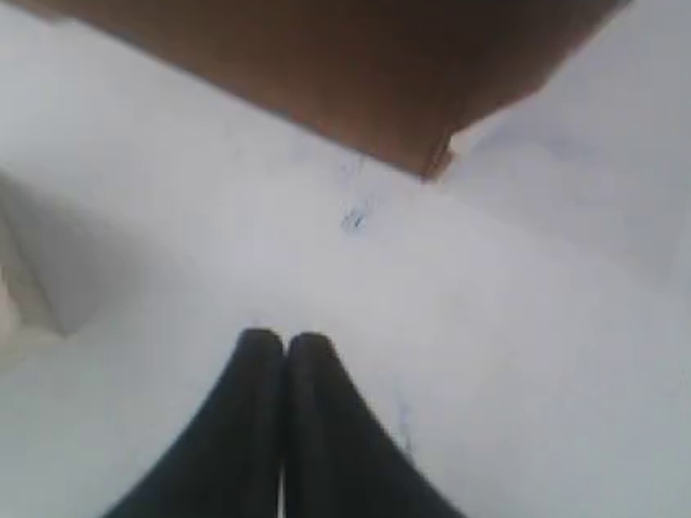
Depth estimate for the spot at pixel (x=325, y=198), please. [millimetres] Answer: 249
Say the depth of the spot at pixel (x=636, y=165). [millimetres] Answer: 273
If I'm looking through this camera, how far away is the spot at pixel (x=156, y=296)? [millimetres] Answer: 234
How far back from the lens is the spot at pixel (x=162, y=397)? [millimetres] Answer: 230
